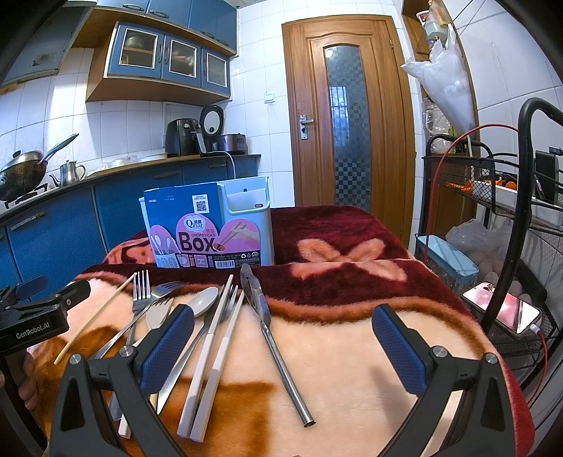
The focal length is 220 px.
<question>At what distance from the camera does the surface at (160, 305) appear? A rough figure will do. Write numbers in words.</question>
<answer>nineteen centimetres</answer>
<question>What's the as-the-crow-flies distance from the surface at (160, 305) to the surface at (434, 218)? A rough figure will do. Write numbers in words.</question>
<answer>one hundred fourteen centimetres</answer>
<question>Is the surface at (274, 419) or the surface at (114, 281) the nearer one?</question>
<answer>the surface at (274, 419)</answer>
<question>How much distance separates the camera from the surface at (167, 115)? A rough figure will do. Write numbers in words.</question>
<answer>one hundred twenty-three centimetres</answer>
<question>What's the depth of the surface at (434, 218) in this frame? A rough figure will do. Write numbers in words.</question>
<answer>eighty-eight centimetres</answer>
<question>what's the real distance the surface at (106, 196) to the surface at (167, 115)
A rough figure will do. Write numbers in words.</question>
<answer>one hundred three centimetres</answer>
